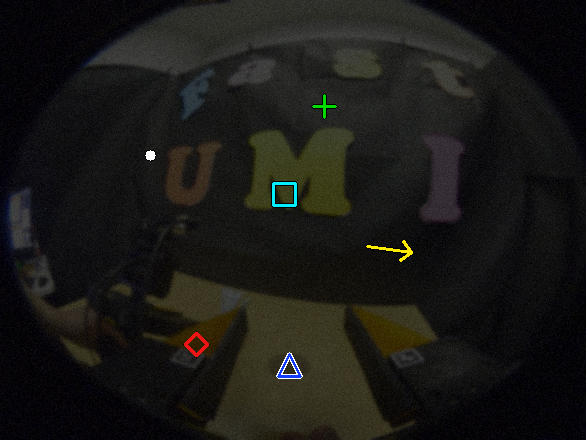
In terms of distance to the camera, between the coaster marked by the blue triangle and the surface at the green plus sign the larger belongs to the surface at the green plus sign.
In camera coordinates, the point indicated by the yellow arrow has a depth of 49.9 centimetres.
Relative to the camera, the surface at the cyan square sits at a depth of 61.0 centimetres.
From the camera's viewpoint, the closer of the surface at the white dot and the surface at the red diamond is the surface at the red diamond.
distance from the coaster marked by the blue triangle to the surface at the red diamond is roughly 37.1 centimetres
